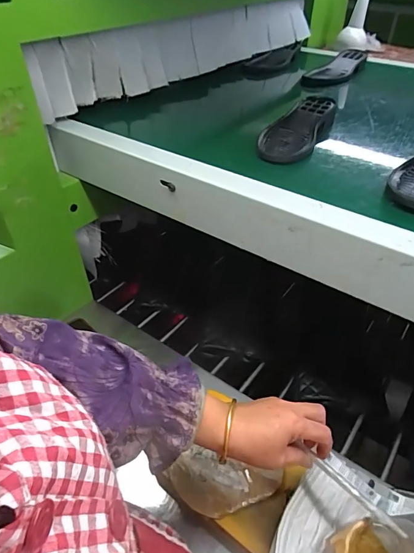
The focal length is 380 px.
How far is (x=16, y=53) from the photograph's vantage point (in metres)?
0.51

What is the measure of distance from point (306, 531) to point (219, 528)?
0.347ft

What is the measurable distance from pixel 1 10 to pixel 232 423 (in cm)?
55.9

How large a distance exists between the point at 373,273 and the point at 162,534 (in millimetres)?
354

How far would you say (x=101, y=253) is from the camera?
0.77 m

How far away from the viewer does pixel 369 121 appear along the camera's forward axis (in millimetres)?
651

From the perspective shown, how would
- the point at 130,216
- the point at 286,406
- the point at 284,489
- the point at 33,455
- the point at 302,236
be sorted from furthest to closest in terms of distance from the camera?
the point at 130,216
the point at 284,489
the point at 302,236
the point at 286,406
the point at 33,455

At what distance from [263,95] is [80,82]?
1.602 ft

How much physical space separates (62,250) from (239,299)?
424 millimetres

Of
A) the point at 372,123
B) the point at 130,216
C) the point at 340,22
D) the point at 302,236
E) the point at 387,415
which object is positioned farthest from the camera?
the point at 340,22

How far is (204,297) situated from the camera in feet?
3.12

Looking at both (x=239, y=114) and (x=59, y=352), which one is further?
(x=239, y=114)

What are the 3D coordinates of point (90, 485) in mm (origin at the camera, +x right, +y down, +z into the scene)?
(-73, 132, 235)

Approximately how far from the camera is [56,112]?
607mm

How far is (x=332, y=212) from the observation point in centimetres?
41.4

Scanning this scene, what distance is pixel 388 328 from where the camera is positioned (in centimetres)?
87.9

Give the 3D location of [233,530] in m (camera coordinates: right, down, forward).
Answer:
(0.033, 0.309, 0.447)

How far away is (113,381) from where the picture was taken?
0.35 m

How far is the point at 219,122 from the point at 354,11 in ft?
1.58

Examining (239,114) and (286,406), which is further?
(239,114)

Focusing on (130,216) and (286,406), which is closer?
(286,406)

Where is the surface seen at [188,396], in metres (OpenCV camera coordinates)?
(-0.018, 0.118, 0.367)

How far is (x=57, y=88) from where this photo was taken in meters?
0.59
